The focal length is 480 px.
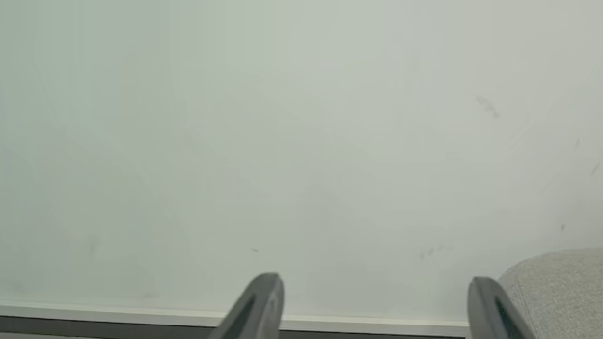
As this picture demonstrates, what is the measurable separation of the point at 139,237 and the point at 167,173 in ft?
0.436

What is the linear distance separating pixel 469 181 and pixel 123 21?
1.707 feet

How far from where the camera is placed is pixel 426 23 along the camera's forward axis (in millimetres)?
626

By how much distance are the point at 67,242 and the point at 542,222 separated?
30.86 inches

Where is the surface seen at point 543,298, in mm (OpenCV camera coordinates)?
(206, 108, 370)

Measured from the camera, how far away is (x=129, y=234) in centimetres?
82.9

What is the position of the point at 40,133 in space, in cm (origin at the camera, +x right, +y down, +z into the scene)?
(-39.4, -4.9, 80.2)

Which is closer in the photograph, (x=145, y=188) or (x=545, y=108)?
(x=545, y=108)

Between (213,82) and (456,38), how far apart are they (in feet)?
1.100

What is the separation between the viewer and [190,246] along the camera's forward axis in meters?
0.812

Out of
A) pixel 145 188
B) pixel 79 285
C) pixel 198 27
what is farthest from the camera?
pixel 79 285

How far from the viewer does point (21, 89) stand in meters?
0.784

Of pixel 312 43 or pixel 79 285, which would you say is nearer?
pixel 312 43

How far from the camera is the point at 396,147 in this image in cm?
68.3

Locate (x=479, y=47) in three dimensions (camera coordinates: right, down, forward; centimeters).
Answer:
(22.9, -15.8, 61.8)

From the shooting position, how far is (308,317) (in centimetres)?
80.9

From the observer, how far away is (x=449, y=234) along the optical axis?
70.5 cm

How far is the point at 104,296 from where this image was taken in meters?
0.884

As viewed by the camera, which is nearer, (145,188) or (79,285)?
(145,188)

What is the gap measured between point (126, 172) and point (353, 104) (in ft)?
1.217

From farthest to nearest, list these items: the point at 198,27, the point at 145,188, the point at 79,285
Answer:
the point at 79,285
the point at 145,188
the point at 198,27

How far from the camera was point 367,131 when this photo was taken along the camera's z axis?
686 mm

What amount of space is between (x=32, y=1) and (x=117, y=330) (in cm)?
54.3
